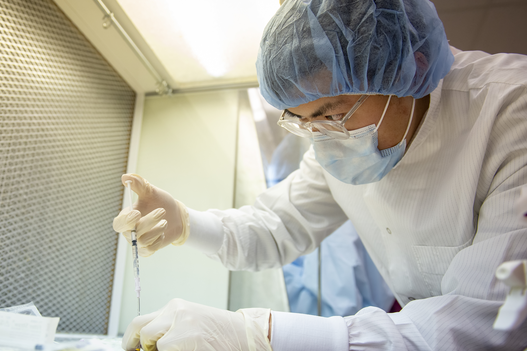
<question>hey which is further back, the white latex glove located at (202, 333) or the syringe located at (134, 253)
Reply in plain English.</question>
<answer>Of the two, the white latex glove located at (202, 333) and the syringe located at (134, 253), the farther is the syringe.</answer>
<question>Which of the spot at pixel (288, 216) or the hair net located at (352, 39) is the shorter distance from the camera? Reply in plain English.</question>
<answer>Comparing the spot at pixel (288, 216) and the hair net located at (352, 39), the smaller distance from the camera belongs to the hair net located at (352, 39).</answer>
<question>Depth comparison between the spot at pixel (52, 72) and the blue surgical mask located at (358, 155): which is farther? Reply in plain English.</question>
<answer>Comparing how far the spot at pixel (52, 72) and the blue surgical mask located at (358, 155) are from the camera, the farther is the spot at pixel (52, 72).</answer>
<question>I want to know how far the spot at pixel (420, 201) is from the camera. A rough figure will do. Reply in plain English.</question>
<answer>The spot at pixel (420, 201) lies at roughly 69 centimeters from the camera.</answer>
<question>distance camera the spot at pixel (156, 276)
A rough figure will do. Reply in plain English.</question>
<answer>From the lens, the spot at pixel (156, 276) is about 103 centimeters away.</answer>
